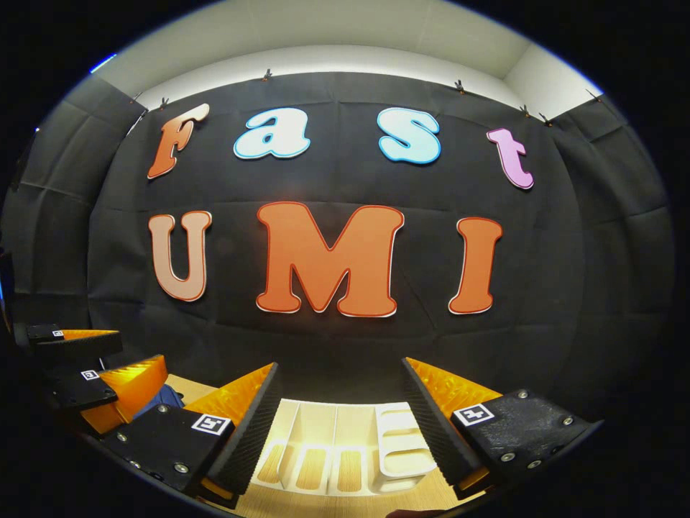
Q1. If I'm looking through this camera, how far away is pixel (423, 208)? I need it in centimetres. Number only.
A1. 55.5

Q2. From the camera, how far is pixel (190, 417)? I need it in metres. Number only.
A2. 0.055

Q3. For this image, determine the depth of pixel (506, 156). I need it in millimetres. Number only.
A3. 567

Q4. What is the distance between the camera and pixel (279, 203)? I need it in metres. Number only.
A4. 0.547

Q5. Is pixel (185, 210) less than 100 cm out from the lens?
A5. yes

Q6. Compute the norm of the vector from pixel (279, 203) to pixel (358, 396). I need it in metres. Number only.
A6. 0.674

